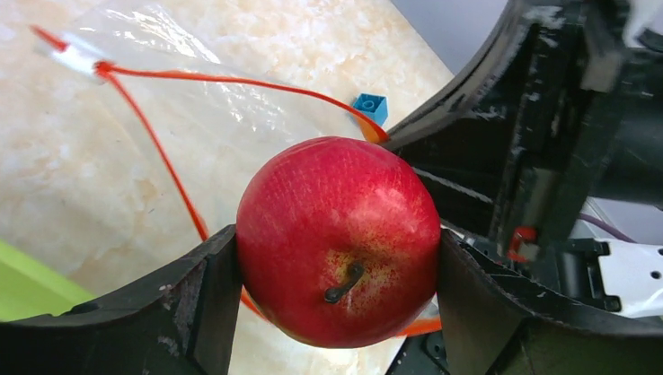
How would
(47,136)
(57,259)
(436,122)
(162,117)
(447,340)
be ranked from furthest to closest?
(162,117)
(47,136)
(57,259)
(436,122)
(447,340)

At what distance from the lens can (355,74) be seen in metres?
0.48

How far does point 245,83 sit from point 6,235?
23.7 cm

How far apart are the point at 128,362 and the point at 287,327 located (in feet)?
0.21

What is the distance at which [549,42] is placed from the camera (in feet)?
0.37

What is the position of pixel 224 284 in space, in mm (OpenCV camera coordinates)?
(-33, 30, 118)

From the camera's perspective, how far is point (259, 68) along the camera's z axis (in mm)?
416

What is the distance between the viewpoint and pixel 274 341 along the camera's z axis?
0.34 metres

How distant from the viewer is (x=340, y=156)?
12.8 centimetres

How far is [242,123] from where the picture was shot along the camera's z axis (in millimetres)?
387

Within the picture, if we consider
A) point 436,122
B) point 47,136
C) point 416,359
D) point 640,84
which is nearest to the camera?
point 640,84

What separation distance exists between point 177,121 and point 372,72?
0.25 meters

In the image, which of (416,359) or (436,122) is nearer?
(436,122)

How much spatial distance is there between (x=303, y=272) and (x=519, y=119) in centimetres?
8.8

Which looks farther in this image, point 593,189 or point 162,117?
point 162,117

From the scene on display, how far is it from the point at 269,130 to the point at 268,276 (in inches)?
11.55

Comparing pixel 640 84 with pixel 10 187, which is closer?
pixel 640 84

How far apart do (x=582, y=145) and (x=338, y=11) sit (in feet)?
1.45

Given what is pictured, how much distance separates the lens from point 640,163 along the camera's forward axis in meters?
0.12

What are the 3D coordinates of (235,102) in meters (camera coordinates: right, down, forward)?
(-0.096, -0.085, 0.391)

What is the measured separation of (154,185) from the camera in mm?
331

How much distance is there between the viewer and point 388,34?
530 millimetres

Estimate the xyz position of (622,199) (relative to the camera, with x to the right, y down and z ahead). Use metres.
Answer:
(0.108, 0.005, 0.141)
